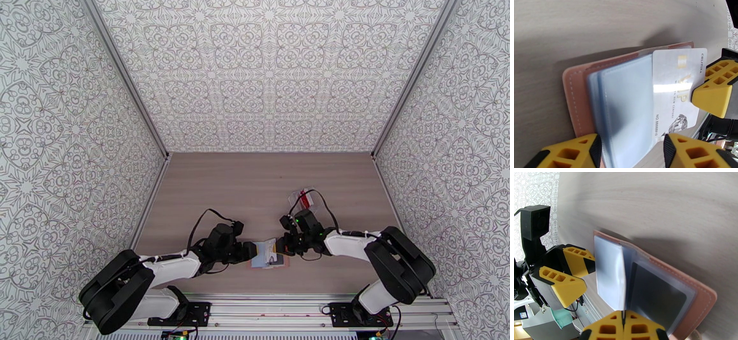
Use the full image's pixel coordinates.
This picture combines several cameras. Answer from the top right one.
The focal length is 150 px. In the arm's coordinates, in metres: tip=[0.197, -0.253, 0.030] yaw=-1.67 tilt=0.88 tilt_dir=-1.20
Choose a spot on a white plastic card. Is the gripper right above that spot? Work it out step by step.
White plastic card: pixel (675, 85)
Spot straight below the gripper: (617, 137)
Error right in the image ≈ 0.053 m
Error up in the image ≈ 0.030 m
Image right, in the arm's axes = (cos(yaw), sin(yaw)) = (cos(-1.67), sin(-1.67)) = (-0.099, -0.995)
Image up, in the arm's axes = (-sin(yaw), cos(yaw)) = (0.995, -0.099)
Move = error right × image right + error up × image up = 0.053 × (-0.099, -0.995) + 0.030 × (0.995, -0.099) = (0.025, -0.056) m
New position = tip + move = (0.197, -0.253) + (0.025, -0.056) = (0.222, -0.309) m
Distance to move = √(0.025² + (-0.056)²) = 0.061 m
Lined up (within 0.02 m)? 0.061 ≥ 0.02, so no
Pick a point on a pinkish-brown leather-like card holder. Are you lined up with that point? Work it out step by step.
Pinkish-brown leather-like card holder: pixel (573, 100)
Spot straight below the gripper: (617, 137)
Error right in the image ≈ -0.027 m
Error up in the image ≈ 0.032 m
Image right, in the arm's axes = (cos(yaw), sin(yaw)) = (cos(-1.67), sin(-1.67)) = (-0.099, -0.995)
Image up, in the arm's axes = (-sin(yaw), cos(yaw)) = (0.995, -0.099)
Move = error right × image right + error up × image up = -0.027 × (-0.099, -0.995) + 0.032 × (0.995, -0.099) = (0.035, 0.024) m
New position = tip + move = (0.197, -0.253) + (0.035, 0.024) = (0.232, -0.229) m
Distance to move = √(0.035² + 0.024²) = 0.042 m
Lined up (within 0.02 m)? 0.042 ≥ 0.02, so no
